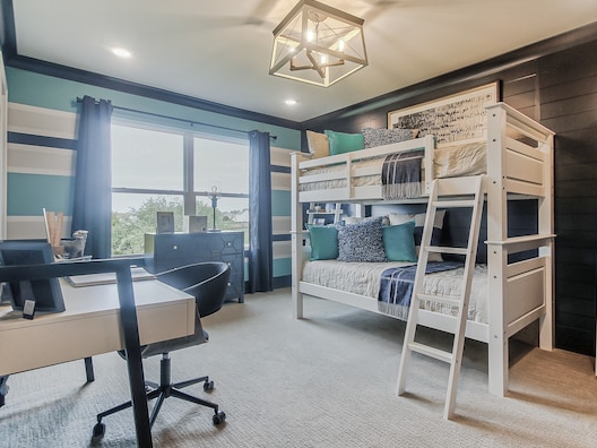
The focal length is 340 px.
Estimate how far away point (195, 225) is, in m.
4.11
